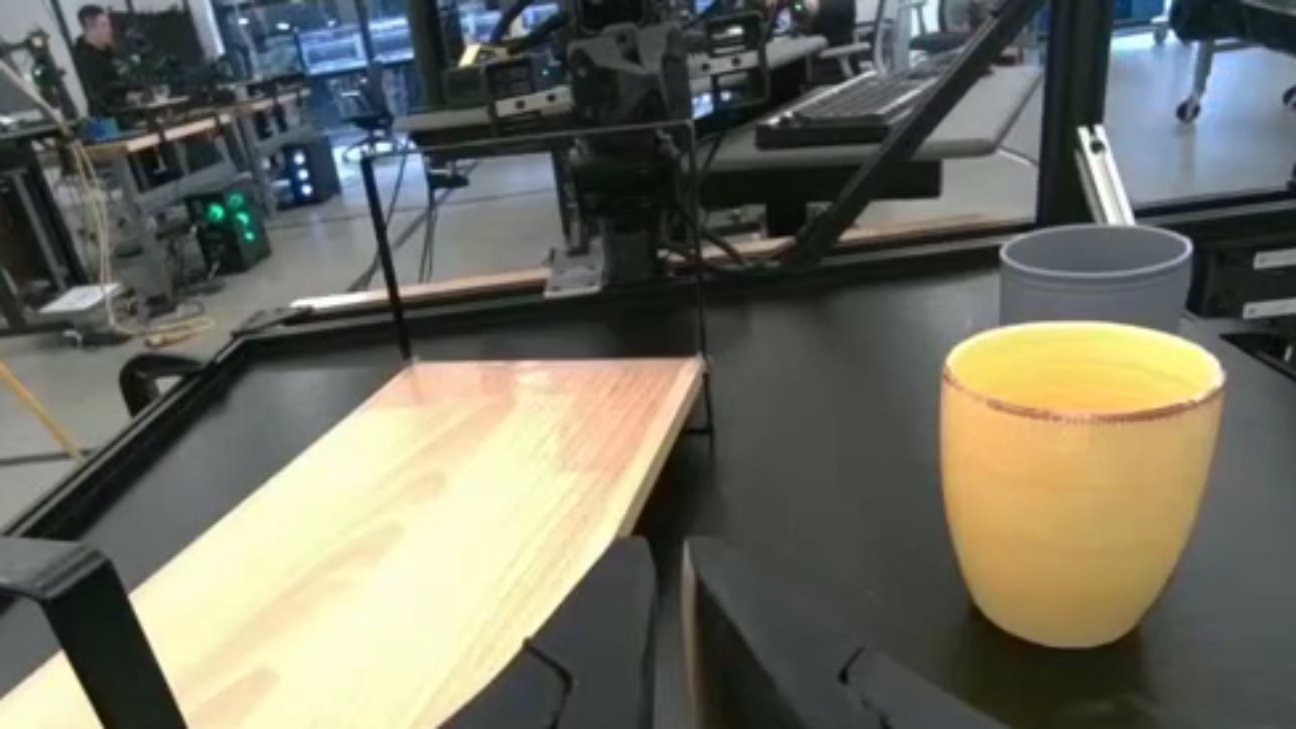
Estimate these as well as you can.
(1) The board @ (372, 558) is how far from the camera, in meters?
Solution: Depth: 0.375 m.
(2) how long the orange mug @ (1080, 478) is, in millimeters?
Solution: Somewhere around 125 mm.
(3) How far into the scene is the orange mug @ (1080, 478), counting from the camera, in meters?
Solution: Depth: 0.278 m.
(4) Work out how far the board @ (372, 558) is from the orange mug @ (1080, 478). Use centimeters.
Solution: I get 27.6 cm.
